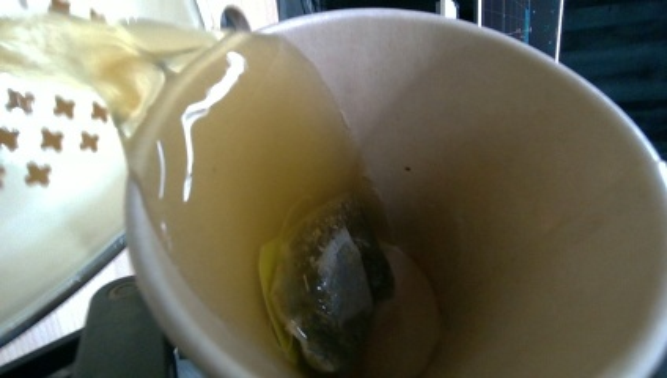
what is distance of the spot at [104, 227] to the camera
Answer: About 22.4 centimeters.
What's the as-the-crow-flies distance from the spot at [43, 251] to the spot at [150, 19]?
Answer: About 16.9 centimeters.
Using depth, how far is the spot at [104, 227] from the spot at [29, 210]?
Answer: About 4.3 centimeters.
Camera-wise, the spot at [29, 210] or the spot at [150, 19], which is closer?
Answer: The spot at [29, 210].
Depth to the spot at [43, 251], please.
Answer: About 19.3 centimeters.
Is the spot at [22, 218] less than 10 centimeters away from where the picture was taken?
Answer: Nope.
